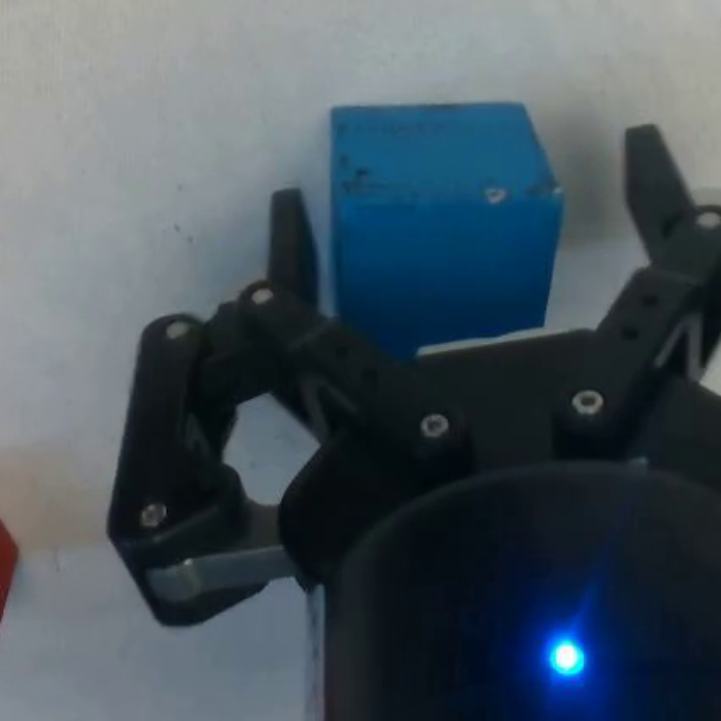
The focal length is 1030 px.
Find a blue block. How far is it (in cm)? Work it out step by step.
Pixel: (447, 194)
Opposite edges: (332, 233), (558, 227)
Apparent span = √((558 − 332)² + (233 − 227)²) = 226 px
Actual span ≈ 5.0 cm
Distance = focal length × actual span / apparent span = 1030 × 5.0 / 226 = 22.8 cm
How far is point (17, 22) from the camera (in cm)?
24.6
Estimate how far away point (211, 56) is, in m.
0.253
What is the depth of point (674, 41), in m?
0.258
